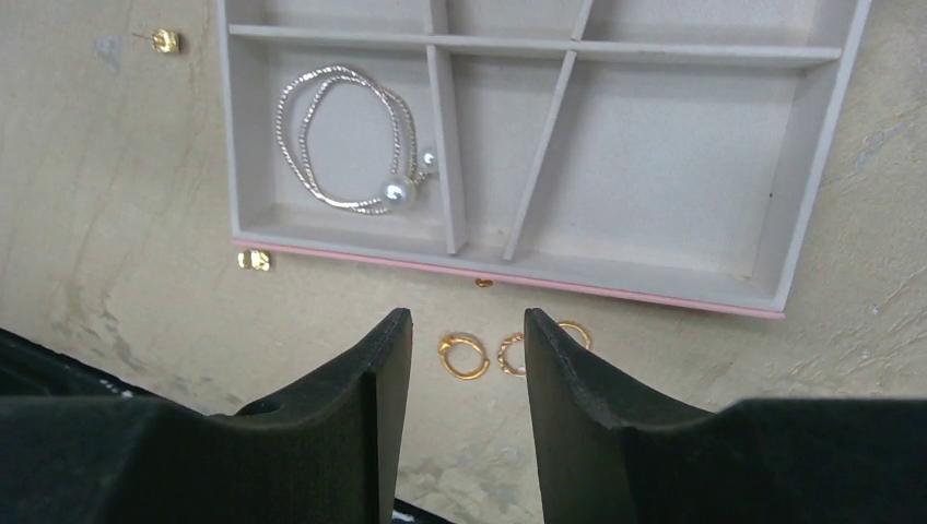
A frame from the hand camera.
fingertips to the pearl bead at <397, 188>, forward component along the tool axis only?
6.8 cm
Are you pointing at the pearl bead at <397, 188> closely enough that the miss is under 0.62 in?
no
